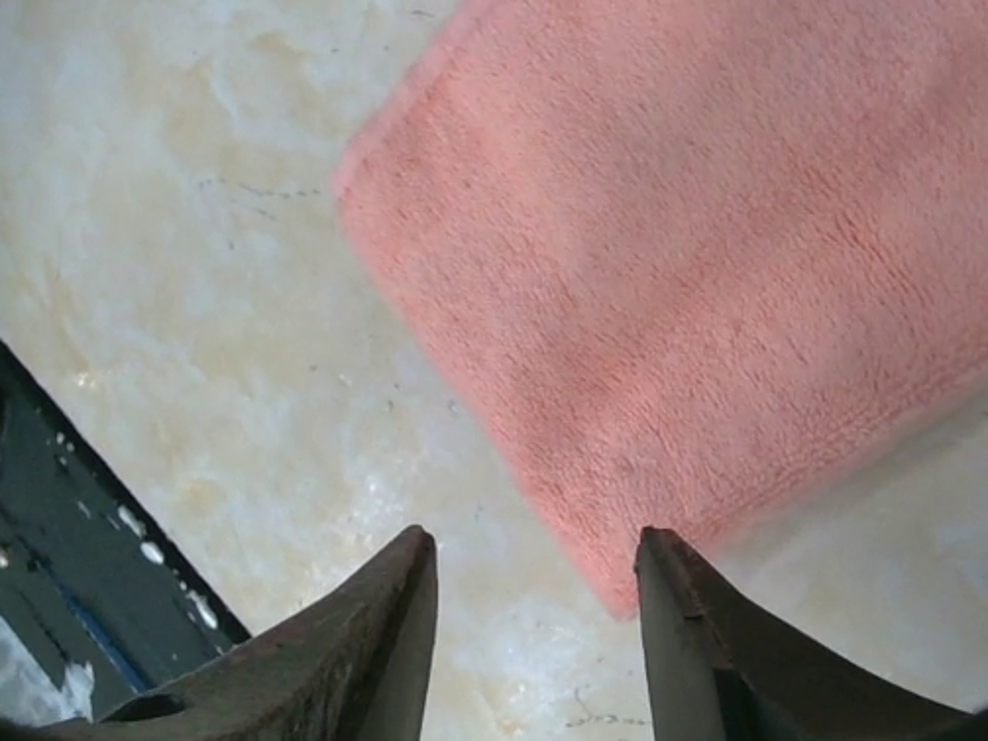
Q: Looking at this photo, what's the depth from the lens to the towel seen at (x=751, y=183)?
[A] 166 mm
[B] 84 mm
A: [A] 166 mm
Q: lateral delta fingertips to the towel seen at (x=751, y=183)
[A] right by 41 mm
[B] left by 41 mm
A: [A] right by 41 mm
